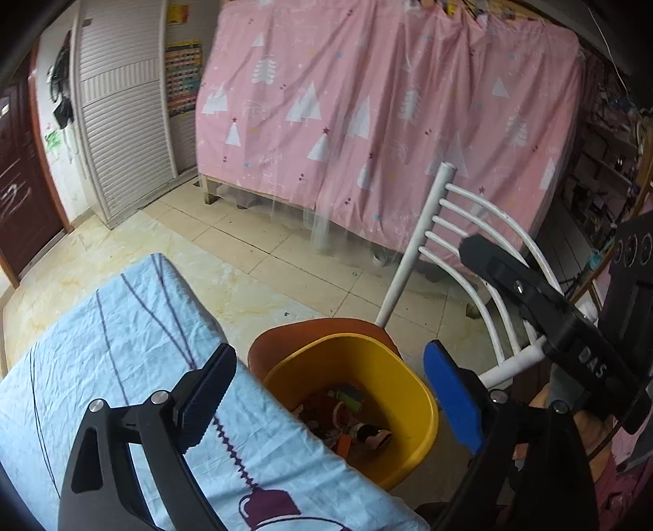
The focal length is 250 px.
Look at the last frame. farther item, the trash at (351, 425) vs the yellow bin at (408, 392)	trash
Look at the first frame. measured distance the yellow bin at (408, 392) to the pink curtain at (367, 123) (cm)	105
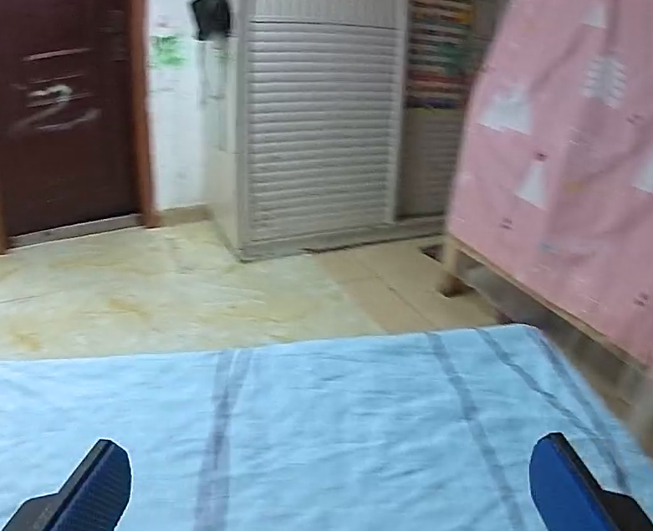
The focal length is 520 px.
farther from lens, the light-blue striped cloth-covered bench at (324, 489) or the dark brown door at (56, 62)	dark brown door
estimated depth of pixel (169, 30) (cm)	222
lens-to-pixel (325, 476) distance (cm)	28
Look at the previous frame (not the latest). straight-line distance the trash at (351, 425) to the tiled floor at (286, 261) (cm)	104
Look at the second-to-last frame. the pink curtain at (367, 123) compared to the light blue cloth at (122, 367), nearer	light blue cloth
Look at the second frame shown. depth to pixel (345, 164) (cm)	226
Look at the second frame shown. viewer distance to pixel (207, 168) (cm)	249
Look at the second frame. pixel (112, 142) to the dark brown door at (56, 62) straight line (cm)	52
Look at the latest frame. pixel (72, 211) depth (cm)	243
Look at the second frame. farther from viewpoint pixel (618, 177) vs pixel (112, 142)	pixel (112, 142)
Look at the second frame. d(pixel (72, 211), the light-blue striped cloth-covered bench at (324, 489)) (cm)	256
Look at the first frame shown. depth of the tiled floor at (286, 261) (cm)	136
